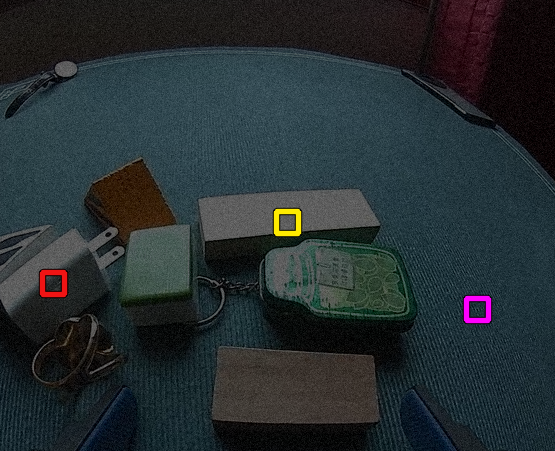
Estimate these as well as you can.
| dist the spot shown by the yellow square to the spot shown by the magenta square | 12 cm. |
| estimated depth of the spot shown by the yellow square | 16 cm. |
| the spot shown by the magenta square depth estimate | 16 cm. |
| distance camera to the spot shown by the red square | 11 cm. |
